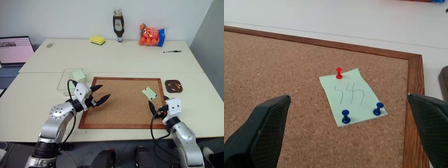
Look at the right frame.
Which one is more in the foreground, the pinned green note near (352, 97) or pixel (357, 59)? The pinned green note near (352, 97)
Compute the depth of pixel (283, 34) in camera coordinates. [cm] 30.7 cm
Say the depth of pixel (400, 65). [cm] 23.5 cm
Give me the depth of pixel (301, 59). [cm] 24.5 cm
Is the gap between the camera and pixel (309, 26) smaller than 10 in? No
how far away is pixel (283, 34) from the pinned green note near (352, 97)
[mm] 195 mm
